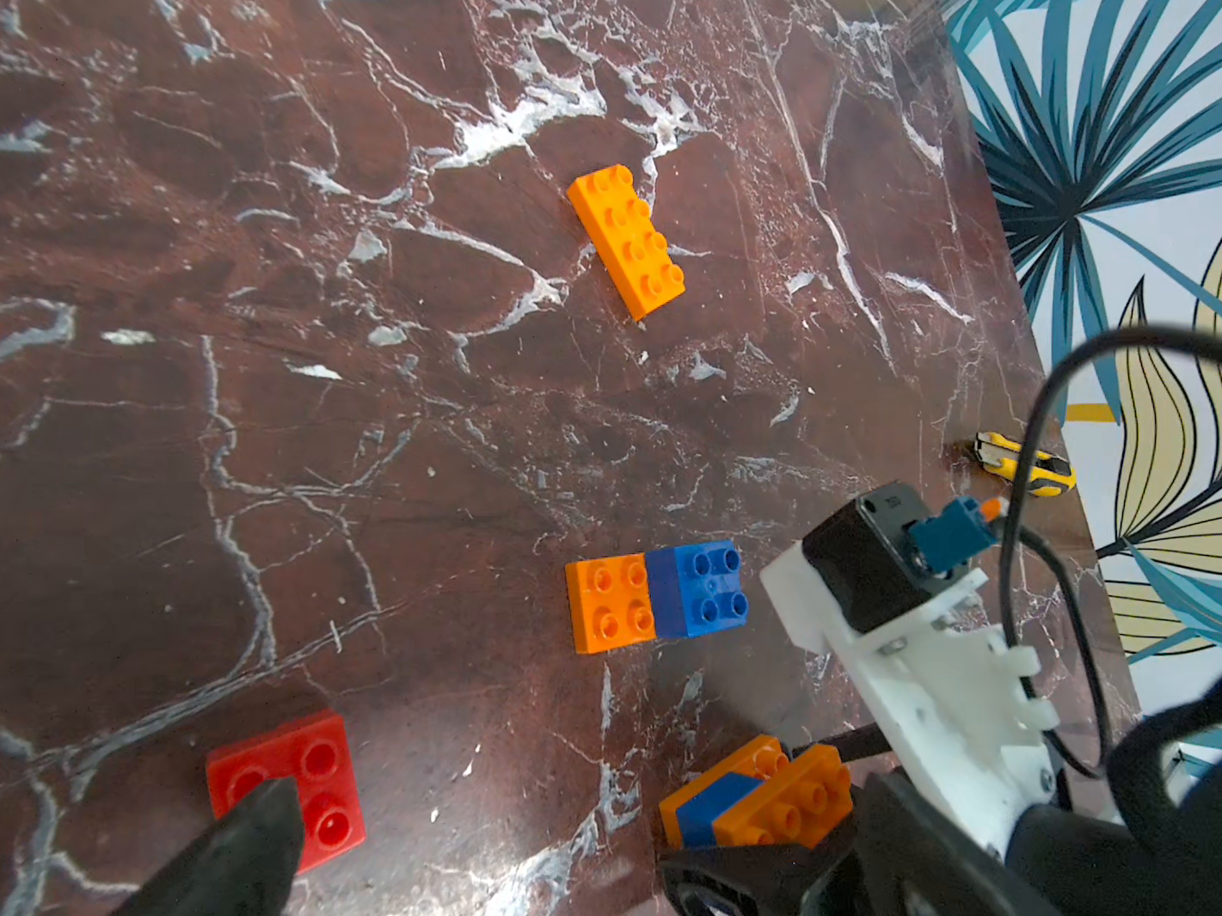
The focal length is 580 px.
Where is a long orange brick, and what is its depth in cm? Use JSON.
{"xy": [628, 241], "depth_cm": 26.5}
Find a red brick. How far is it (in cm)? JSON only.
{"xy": [323, 789], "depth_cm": 14.9}
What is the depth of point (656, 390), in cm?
27.1
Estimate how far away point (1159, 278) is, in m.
0.51
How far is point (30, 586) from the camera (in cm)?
14.3
